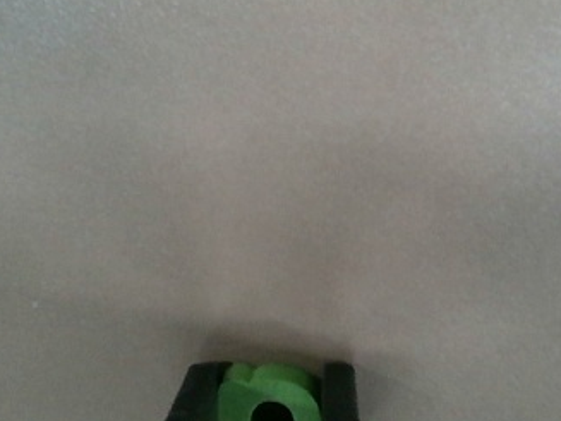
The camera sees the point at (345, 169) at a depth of 15 centimeters.
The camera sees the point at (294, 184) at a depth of 15 centimeters.
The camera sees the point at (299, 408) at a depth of 15 centimeters.
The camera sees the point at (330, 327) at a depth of 16 centimeters.
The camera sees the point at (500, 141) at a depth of 14 centimeters.
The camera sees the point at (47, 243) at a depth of 16 centimeters.
